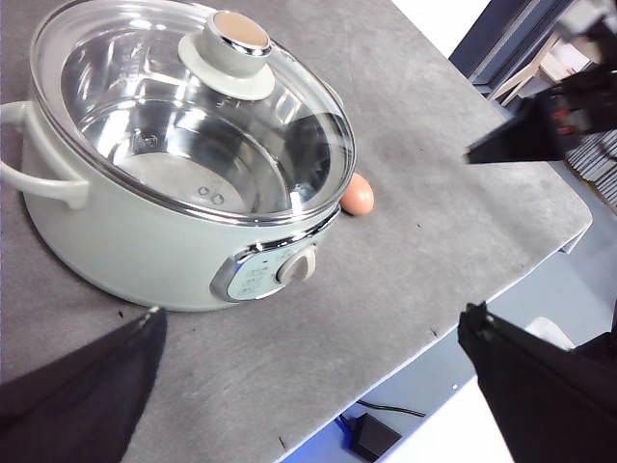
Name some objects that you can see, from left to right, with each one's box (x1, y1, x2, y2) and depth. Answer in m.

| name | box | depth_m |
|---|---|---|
| glass pot lid | [31, 0, 355, 224] | 0.311 |
| brown egg | [339, 173, 374, 215] | 0.530 |

